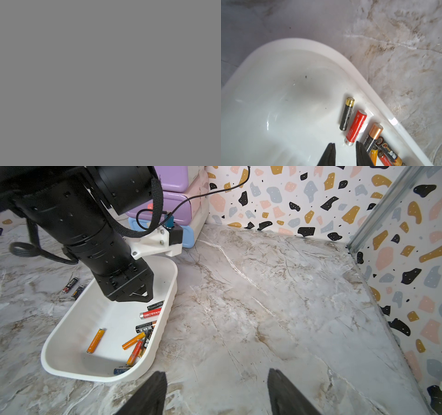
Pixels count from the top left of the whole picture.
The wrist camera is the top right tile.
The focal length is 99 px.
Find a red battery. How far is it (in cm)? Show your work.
Location: (355, 127)
Endpoints: (347, 145), (363, 110)
Apparent size = √((363 − 347)² + (145 − 110)²) = 38 px
Real size ≈ 5.3 cm
Depth = focal length × real size / apparent size = 99 × 5.3 / 38 = 13.8 cm
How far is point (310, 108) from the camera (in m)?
0.133
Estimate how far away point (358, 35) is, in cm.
11.6
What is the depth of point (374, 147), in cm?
14.5
